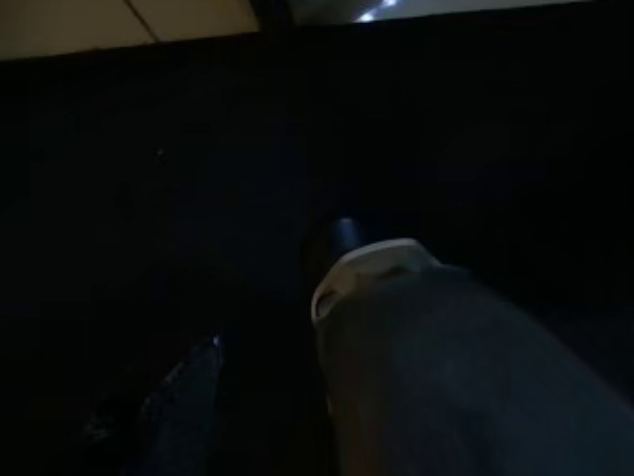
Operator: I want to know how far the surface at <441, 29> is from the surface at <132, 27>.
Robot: That's roughly 24.6 cm.
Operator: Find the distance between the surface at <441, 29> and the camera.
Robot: Approximately 61.5 cm.
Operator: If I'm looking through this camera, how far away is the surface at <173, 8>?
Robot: The camera is 61.9 cm from the surface at <173, 8>.
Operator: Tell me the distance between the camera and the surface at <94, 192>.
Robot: 62.0 cm, roughly.
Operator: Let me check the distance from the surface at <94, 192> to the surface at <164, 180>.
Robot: That's roughly 5.5 cm.
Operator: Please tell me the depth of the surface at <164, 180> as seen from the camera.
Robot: 62.0 cm.
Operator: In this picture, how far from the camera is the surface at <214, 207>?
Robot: It's about 62.0 cm away.
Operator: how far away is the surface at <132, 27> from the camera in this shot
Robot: Approximately 61.9 cm.
